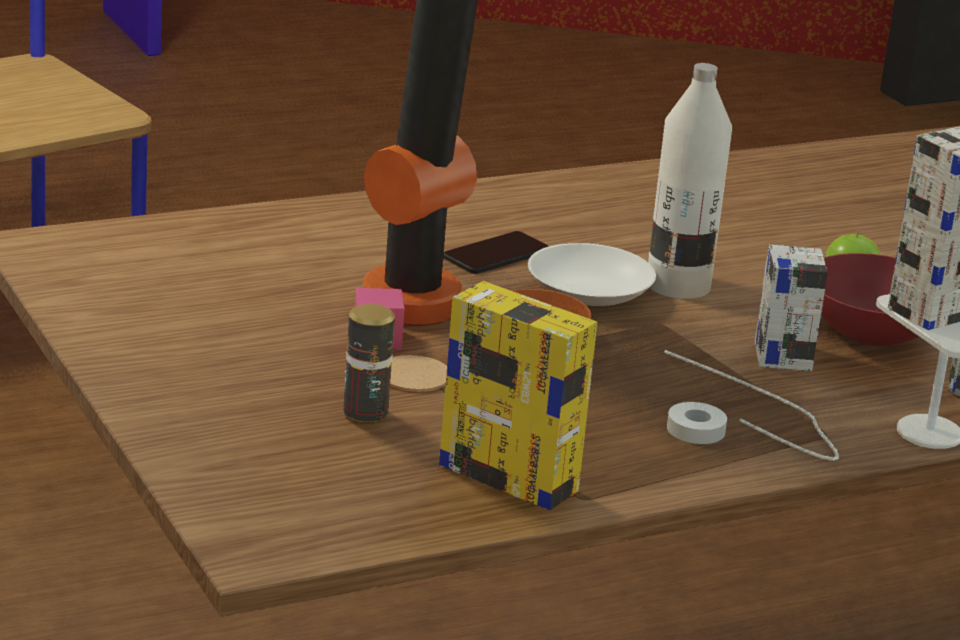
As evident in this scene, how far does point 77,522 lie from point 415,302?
1094 millimetres

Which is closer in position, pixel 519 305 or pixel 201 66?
pixel 519 305

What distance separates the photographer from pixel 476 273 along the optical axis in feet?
10.215

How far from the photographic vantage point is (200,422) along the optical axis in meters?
2.677

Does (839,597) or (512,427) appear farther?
(839,597)

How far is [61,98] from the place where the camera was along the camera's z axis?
4258 mm

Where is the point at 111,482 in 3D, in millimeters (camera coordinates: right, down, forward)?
(-624, 275, 3923)

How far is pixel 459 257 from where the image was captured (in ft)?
10.301

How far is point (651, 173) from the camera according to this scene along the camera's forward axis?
3499 millimetres

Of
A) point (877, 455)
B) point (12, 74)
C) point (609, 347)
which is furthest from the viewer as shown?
point (12, 74)

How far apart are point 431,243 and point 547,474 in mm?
498

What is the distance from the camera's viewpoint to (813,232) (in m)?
3.340

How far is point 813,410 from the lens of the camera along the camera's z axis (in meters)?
2.828

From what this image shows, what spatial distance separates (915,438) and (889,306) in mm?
164

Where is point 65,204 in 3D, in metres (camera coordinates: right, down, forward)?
(-0.890, -0.248, 4.977)

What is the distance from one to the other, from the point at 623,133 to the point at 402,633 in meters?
2.313

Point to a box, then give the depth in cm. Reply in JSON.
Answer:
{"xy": [517, 394], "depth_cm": 252.7}

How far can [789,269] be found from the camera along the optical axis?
286.7 centimetres
